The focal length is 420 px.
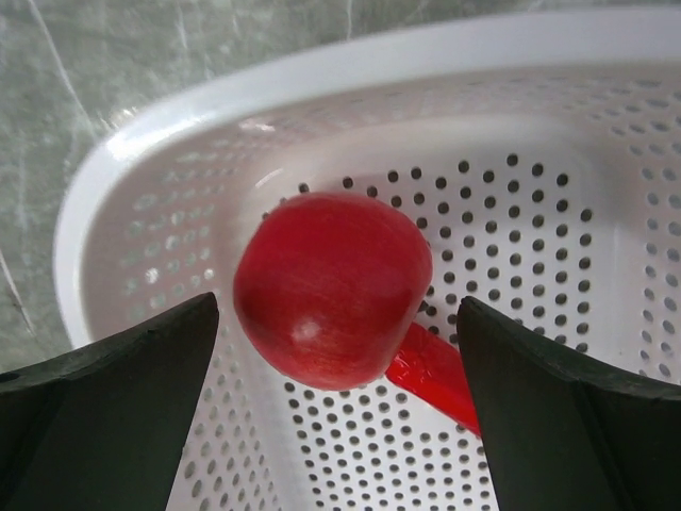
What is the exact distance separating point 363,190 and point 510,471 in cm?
13.2

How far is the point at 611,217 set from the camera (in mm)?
189

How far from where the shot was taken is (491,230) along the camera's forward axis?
0.653 feet

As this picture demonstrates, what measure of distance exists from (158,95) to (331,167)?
0.090 meters

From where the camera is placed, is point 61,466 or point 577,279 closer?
point 61,466

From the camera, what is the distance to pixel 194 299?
0.452 feet

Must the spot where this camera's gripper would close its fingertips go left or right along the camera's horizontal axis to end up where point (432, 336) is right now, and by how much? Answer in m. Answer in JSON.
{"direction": "right", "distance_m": 0.046}

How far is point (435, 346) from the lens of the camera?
0.657ft

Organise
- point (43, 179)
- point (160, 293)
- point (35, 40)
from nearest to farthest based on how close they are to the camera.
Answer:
point (160, 293)
point (35, 40)
point (43, 179)

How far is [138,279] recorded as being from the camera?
0.521 feet

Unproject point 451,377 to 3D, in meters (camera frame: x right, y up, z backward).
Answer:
(0.049, -0.059, -0.197)

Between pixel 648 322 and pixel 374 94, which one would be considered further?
pixel 648 322

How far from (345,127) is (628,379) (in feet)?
0.431

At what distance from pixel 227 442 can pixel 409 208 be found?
0.499ft

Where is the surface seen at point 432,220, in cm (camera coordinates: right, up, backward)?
(4.0, 1.5, -19.9)

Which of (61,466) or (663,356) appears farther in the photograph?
(663,356)

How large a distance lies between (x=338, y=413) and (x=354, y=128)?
0.164 m

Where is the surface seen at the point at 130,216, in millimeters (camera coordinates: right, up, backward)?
(-74, 12, -141)

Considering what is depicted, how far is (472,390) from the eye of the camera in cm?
13.0

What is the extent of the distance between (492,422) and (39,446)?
0.100m

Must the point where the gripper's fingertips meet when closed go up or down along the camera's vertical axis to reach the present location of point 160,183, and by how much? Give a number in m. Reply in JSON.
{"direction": "up", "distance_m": 0.042}

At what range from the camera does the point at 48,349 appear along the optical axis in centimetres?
26.1

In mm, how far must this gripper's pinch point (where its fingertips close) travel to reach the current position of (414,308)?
30

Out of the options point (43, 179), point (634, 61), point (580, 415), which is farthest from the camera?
point (43, 179)

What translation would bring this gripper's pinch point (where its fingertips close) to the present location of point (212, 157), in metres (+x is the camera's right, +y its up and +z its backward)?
(-0.044, 0.053, -0.002)

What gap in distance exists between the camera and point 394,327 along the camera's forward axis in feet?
0.478

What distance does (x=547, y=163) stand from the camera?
0.184m
